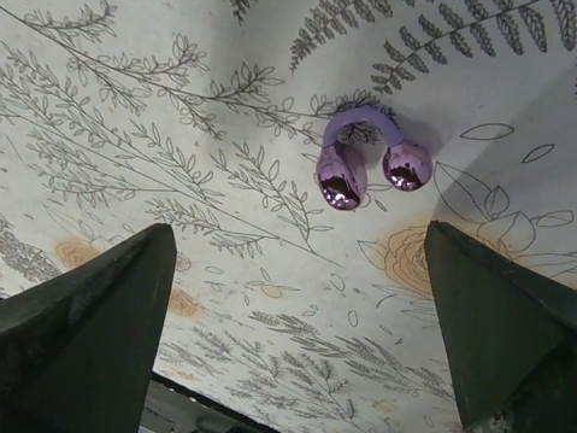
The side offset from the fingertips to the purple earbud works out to 11 mm right.
